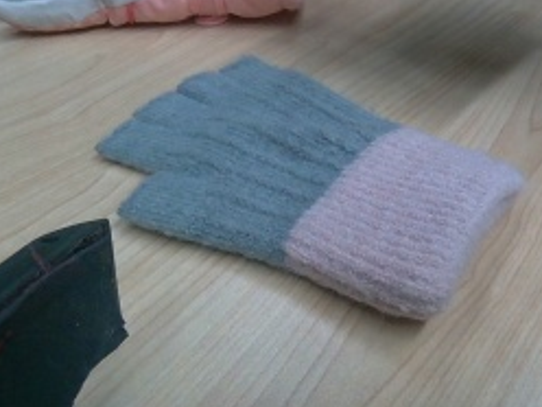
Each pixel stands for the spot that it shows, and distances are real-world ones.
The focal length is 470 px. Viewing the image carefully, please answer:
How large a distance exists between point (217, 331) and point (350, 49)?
195 millimetres

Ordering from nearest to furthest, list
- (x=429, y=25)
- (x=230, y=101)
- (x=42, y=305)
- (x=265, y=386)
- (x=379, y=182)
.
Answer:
(x=42, y=305)
(x=265, y=386)
(x=379, y=182)
(x=230, y=101)
(x=429, y=25)

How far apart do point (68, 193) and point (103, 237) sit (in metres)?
0.116

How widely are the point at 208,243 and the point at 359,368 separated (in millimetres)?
64

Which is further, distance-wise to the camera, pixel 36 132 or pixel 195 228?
pixel 36 132

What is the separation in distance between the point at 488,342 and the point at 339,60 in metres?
0.181

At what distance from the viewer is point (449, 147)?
17.0 centimetres

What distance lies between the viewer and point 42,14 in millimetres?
291

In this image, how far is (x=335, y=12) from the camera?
316 millimetres

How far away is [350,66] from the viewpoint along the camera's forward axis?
0.259 m

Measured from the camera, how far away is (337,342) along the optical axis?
0.135 metres

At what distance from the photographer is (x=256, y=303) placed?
0.147 m

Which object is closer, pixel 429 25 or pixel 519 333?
pixel 519 333

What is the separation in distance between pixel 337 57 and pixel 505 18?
0.124 metres

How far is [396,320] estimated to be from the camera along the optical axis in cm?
13.9

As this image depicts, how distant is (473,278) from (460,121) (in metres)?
0.094

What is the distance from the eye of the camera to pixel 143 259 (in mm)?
163

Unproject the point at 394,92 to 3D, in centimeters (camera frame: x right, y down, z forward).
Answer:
(6.3, -5.5, 23.7)

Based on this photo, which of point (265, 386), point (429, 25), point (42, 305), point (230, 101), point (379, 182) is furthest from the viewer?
point (429, 25)

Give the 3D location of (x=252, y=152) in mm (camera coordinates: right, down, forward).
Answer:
(-7, -20, 185)

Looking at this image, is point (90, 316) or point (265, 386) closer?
point (90, 316)

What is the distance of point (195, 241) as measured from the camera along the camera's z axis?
0.167 m

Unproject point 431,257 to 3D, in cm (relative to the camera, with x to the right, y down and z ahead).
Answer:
(4.6, 1.5, 13.2)
